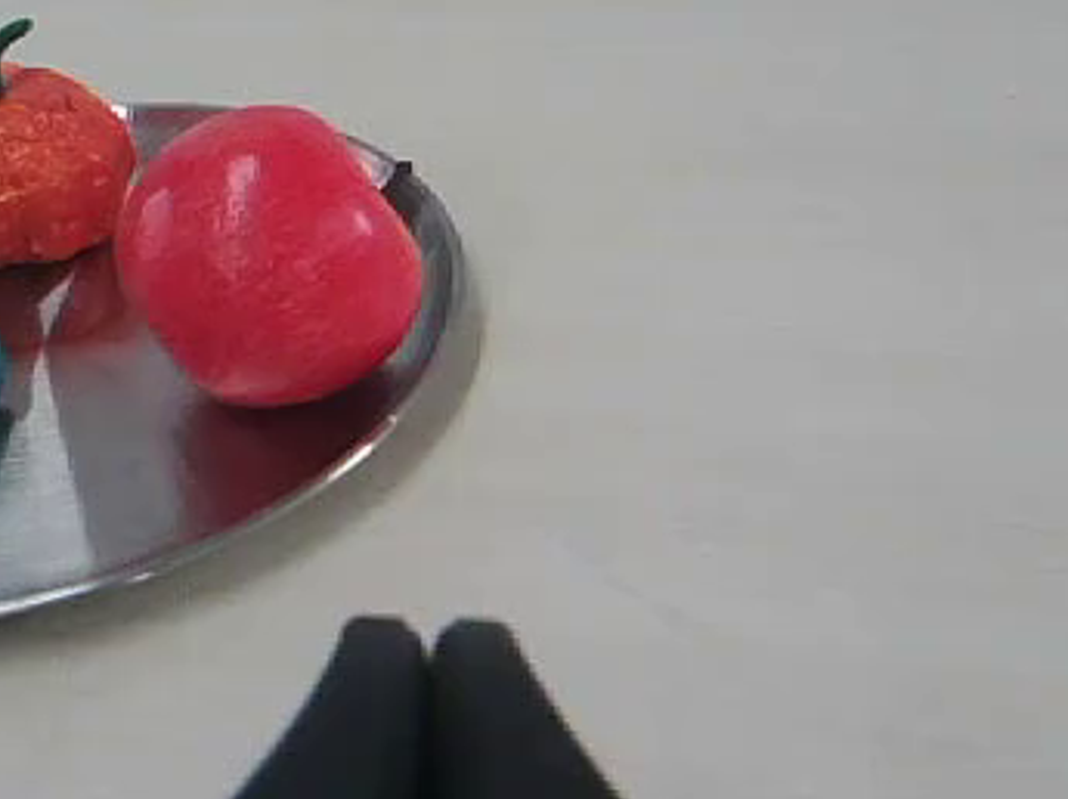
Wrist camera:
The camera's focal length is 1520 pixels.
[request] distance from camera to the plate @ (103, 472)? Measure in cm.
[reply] 40.9 cm.
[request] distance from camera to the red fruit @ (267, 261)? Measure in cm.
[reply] 38.5 cm.
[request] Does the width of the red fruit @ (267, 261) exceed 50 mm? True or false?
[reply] True.
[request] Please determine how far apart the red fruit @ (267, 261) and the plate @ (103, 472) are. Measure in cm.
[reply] 7.6 cm.
